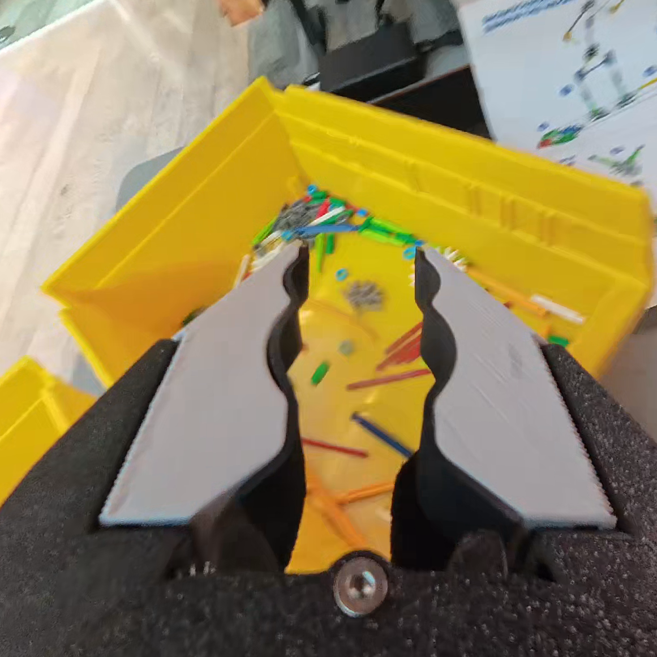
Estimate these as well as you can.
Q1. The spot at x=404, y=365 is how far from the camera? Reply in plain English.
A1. About 29.1 cm from the camera.

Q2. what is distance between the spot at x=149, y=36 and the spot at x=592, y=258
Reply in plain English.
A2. roughly 309.3 cm

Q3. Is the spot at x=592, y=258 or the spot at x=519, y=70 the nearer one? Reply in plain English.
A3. The spot at x=592, y=258 is closest.

